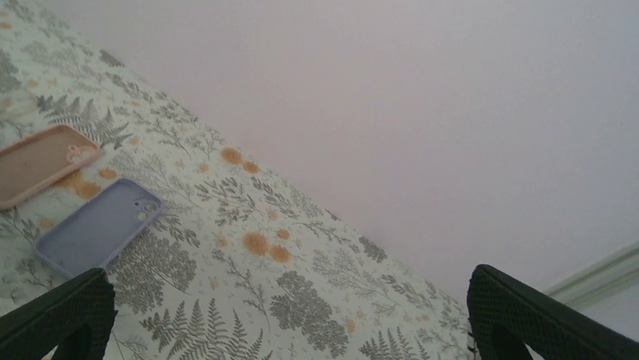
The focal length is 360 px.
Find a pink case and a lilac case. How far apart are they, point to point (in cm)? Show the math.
Pink case: at (27, 164), depth ≈ 45.8 cm
Lilac case: at (99, 222), depth ≈ 45.0 cm
Offset in the image plane ≈ 12.2 cm
Depth offset = 45.8 − 45.0 = 0.8 cm
Distance = √(offset in the image plane² + depth offset²) = √(12.2² + 0.8²) = 12.2 cm
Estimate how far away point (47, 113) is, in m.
0.533
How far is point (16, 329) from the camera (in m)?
0.064
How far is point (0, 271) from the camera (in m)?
0.367
